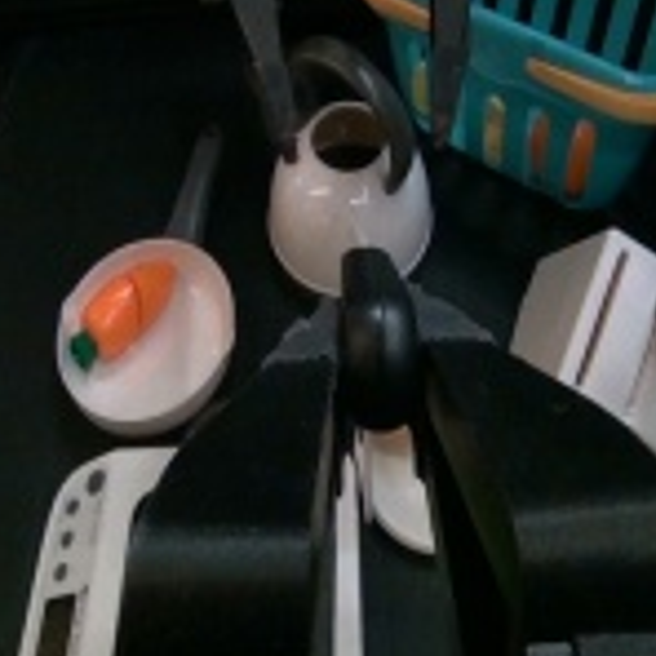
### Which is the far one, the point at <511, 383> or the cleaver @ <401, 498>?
The cleaver @ <401, 498>

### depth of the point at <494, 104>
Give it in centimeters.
Roughly 47.5cm

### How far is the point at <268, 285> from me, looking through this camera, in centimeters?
Roughly 50.1cm

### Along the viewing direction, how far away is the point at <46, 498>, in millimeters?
Roughly 430mm

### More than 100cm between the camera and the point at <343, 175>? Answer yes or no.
No

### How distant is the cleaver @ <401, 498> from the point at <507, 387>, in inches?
Roughly 12.4in

